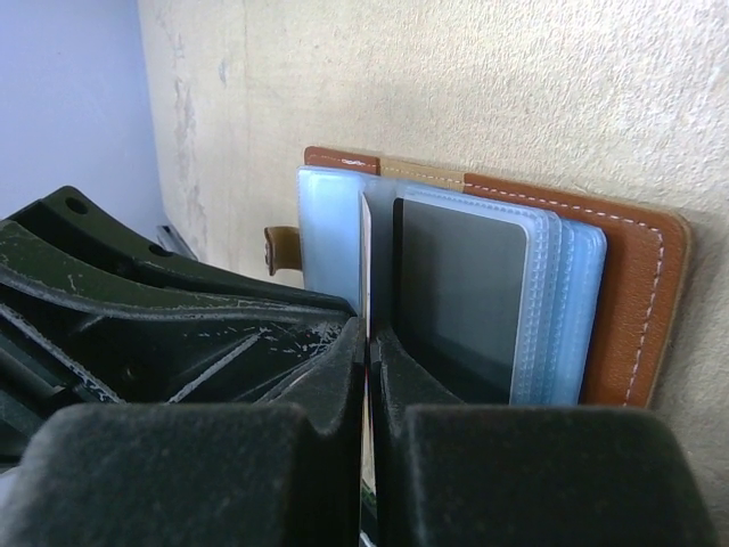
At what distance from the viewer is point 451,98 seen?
0.123 metres

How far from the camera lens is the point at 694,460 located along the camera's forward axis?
85mm

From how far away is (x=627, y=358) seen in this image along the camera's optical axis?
8.5 cm

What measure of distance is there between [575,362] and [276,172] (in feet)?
0.634

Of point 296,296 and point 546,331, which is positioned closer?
point 546,331

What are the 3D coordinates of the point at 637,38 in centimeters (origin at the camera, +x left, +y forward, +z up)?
(-4.9, 8.1, 4.4)

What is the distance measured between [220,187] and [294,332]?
223 mm

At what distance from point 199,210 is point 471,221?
36.8 centimetres

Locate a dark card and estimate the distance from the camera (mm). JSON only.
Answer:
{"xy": [456, 296], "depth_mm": 117}

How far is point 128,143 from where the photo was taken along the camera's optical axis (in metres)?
0.587

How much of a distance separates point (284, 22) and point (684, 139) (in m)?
0.183

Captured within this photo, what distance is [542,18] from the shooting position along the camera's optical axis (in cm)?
9.6

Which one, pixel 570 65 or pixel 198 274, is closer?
pixel 570 65

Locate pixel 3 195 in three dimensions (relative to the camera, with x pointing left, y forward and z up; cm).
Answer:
(44.7, 53.6, 10.2)

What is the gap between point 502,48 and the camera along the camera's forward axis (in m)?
0.106

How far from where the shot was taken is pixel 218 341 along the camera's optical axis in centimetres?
15.9

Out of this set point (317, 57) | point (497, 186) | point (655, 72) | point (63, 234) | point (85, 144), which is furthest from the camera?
point (85, 144)

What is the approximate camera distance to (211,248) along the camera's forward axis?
406 millimetres
